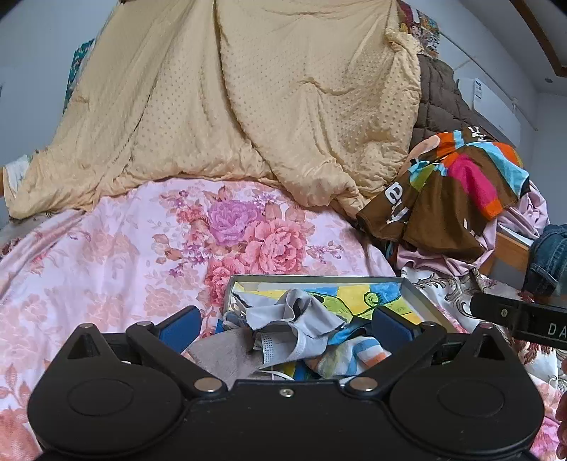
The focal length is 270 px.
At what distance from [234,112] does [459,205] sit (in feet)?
2.109

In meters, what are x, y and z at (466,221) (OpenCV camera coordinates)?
(0.405, -0.053, 0.496)

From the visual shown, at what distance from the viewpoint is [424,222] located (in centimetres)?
52.9

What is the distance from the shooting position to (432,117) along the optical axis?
641 millimetres

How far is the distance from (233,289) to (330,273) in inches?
8.02

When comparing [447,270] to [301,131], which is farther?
[301,131]

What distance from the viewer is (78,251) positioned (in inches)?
11.55

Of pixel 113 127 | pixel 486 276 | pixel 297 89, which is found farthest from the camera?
pixel 297 89

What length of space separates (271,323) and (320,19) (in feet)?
3.786

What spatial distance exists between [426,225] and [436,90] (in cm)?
48.2

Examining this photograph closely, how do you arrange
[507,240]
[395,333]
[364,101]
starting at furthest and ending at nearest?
1. [364,101]
2. [507,240]
3. [395,333]

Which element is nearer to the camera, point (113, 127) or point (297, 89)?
point (113, 127)

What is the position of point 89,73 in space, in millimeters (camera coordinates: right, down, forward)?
(-688, -599, 579)

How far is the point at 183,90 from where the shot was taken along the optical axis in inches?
24.61

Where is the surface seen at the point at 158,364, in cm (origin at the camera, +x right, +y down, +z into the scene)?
(-3.9, 3.6, 6.8)

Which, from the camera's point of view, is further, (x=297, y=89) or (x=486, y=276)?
(x=297, y=89)

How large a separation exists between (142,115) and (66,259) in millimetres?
507

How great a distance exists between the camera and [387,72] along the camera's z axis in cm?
64.7

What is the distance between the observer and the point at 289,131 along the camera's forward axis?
0.756 m

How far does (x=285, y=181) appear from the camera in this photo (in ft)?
2.048

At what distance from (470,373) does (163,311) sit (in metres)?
0.364

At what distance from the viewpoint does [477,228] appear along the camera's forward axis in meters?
0.488

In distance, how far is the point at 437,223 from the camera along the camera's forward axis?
0.513 m
